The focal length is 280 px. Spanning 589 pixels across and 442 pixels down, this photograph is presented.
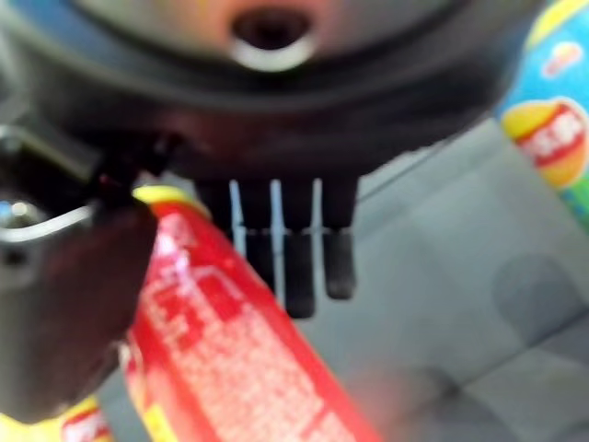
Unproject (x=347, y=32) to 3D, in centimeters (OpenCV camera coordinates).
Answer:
(0.8, -3.1, 4.3)

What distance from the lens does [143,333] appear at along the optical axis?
87 millimetres

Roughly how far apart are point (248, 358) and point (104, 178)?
6.0 centimetres

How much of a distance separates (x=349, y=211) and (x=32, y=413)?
0.11 metres

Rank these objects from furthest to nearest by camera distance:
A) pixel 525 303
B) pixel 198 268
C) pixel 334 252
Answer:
pixel 525 303 > pixel 334 252 > pixel 198 268

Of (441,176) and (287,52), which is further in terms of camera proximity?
(441,176)

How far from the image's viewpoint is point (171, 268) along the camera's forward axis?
0.09 metres

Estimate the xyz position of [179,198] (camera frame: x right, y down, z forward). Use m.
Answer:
(-0.047, -0.013, 0.113)

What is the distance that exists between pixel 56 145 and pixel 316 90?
0.05 meters

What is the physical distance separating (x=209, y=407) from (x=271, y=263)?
56mm

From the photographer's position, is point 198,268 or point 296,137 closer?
point 296,137

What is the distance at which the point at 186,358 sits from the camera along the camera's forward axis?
3.23 inches

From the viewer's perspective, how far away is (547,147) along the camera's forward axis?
160 millimetres

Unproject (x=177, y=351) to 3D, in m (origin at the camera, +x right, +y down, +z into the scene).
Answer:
(-0.035, 0.036, 0.083)

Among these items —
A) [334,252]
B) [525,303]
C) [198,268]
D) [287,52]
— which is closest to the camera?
[287,52]

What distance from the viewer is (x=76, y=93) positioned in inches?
1.89

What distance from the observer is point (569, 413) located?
175 mm

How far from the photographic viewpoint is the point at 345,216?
115 millimetres

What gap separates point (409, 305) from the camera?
0.29 metres

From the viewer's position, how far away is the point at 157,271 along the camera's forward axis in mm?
90

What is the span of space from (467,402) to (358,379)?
9.7cm

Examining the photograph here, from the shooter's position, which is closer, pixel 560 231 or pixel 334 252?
pixel 334 252

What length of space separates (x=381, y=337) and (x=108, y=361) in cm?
26.7
